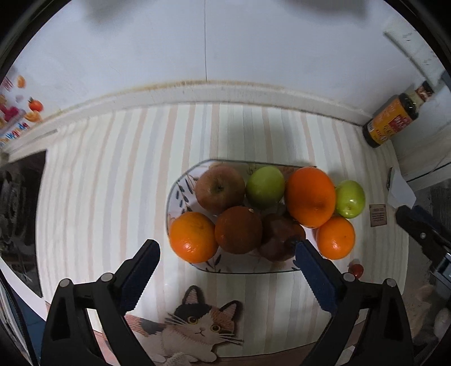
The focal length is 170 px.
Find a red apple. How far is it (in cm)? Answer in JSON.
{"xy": [220, 189], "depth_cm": 19.7}
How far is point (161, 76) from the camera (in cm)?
24.3
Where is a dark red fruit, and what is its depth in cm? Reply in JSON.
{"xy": [282, 238], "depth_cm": 18.6}
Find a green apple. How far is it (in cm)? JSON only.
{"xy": [265, 187], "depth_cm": 21.4}
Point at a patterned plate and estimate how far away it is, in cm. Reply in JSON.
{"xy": [180, 186], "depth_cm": 24.1}
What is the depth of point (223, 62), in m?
0.224
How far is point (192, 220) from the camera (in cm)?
19.5
